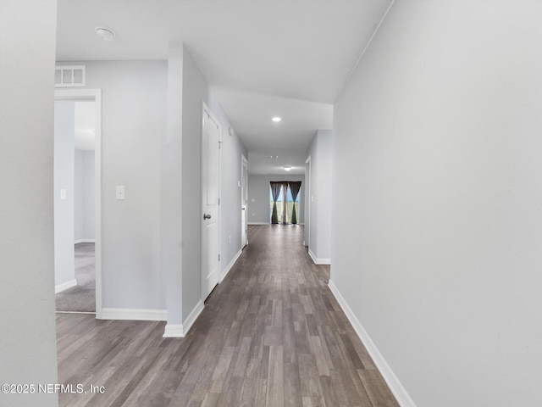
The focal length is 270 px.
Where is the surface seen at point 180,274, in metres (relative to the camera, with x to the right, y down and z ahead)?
(-0.76, 0.60, 2.29)

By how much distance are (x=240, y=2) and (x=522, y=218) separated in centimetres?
193

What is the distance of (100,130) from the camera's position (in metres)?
2.60

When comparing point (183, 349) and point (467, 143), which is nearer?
point (467, 143)

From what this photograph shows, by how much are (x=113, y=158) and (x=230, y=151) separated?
7.75 ft

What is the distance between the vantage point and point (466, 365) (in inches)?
40.3

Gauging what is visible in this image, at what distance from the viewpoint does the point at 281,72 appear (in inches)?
110

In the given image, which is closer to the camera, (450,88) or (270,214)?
(450,88)

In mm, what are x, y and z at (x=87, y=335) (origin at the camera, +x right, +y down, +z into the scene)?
(-1551, 1114, 2293)

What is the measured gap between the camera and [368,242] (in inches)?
84.4

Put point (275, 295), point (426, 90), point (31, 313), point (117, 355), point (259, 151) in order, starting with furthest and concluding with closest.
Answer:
point (259, 151) → point (275, 295) → point (117, 355) → point (426, 90) → point (31, 313)

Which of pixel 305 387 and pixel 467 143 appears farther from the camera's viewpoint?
pixel 305 387

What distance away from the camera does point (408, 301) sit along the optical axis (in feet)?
4.86

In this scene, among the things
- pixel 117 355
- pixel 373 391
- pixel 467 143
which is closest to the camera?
pixel 467 143

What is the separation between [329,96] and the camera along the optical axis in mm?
3387

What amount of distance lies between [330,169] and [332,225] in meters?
1.64

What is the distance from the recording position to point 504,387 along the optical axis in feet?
2.80

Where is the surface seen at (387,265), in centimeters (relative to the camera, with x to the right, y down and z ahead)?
(76, 41, 177)

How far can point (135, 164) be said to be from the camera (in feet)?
8.55

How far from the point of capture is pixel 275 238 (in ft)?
27.8

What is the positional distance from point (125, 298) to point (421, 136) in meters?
2.80

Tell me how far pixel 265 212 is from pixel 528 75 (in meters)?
13.2

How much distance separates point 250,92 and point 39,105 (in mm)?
2794
